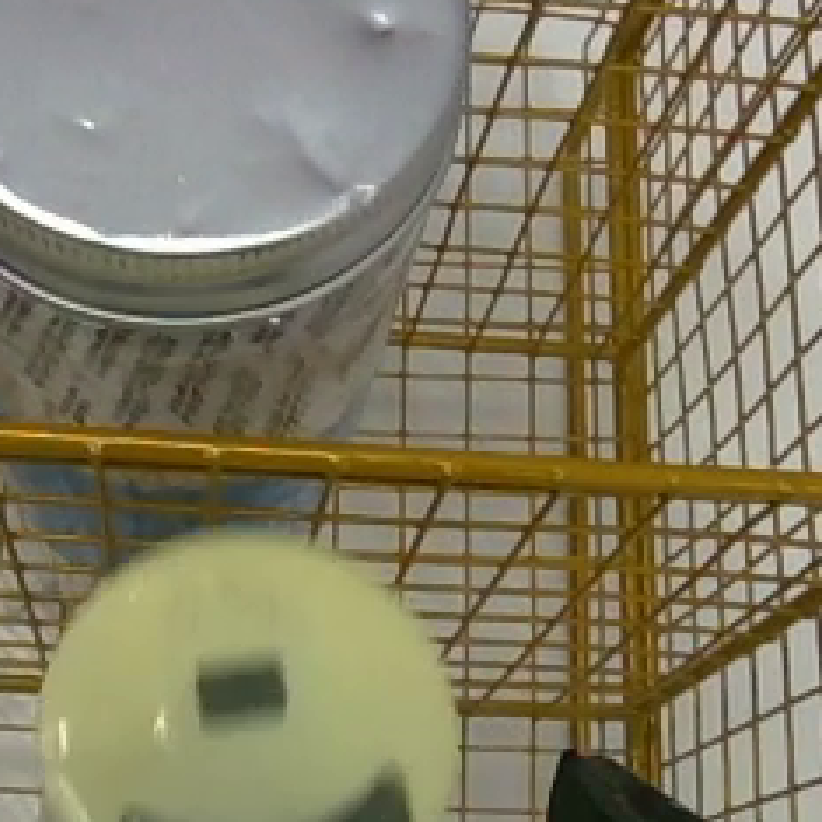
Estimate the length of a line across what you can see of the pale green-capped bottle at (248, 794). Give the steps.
Actual size ≈ 4.4 cm
Opposite edges: (44, 789), (450, 799)
Apparent size = √((450 - 44)² + (799 - 789)²) = 406 px
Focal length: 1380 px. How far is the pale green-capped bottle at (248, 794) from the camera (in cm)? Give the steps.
Distance = focal length · actual size / apparent size = 1380 · 4.4 / 406 = 15.0 cm
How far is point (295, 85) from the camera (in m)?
0.127
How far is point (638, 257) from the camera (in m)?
0.314
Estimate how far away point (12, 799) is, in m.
0.290
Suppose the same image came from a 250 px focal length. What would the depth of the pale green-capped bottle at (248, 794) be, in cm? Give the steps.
Distance = focal length · actual size / apparent size = 250 · 4.4 / 406 = 2.7 cm
